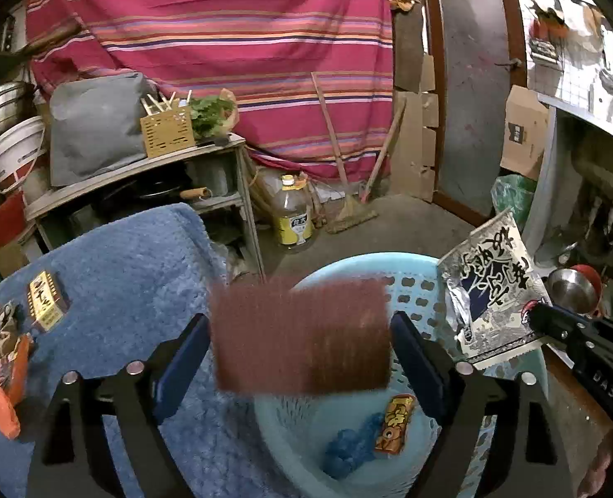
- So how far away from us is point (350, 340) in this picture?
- 9.7 cm.
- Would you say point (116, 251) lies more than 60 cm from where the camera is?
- No.
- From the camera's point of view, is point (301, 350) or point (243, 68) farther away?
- Point (243, 68).
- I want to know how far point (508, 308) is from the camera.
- 15.2 cm.
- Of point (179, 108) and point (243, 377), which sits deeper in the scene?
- Point (179, 108).
